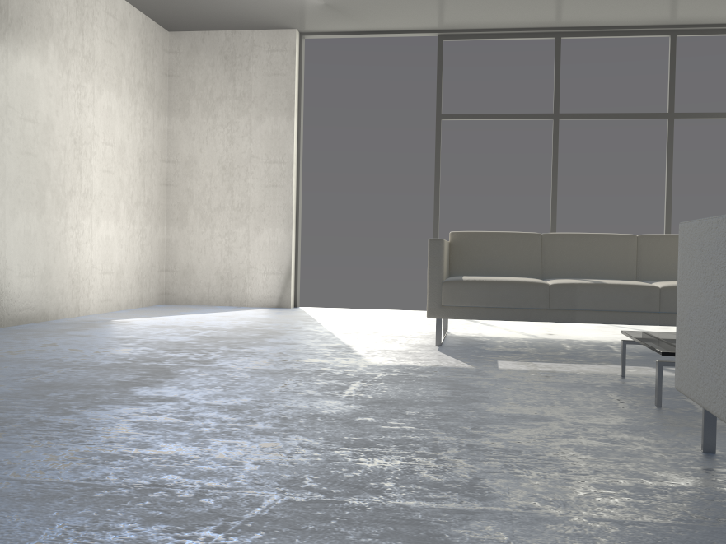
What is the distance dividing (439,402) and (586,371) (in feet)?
3.40

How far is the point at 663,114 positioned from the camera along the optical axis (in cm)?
618

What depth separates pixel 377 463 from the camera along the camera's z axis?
1.72 metres

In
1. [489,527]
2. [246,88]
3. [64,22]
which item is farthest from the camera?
[246,88]

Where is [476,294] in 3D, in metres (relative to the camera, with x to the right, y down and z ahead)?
(0.62, 0.12, 3.94)

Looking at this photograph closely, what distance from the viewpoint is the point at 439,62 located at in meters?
6.48

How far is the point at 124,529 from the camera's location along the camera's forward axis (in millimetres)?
1291

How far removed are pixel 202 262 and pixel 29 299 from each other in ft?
6.77

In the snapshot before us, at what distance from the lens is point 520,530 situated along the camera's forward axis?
1.31 metres

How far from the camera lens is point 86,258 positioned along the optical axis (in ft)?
17.9

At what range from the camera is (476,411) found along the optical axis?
2.33 m

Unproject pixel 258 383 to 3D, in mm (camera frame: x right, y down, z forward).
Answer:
(-390, 419, 2744)

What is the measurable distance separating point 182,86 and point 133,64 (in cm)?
67

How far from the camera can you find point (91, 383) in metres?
2.70

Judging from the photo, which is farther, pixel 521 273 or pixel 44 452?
pixel 521 273

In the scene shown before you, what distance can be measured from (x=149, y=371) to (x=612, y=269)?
280 cm

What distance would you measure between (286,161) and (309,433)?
4806mm

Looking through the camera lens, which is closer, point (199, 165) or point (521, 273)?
point (521, 273)

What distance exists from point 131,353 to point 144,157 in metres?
3.22

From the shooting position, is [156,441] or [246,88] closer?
[156,441]

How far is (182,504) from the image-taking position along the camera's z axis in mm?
1421

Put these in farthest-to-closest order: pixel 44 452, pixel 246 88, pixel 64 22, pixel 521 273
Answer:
pixel 246 88, pixel 64 22, pixel 521 273, pixel 44 452

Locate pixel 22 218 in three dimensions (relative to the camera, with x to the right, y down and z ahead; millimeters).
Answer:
(-2155, -339, 4685)
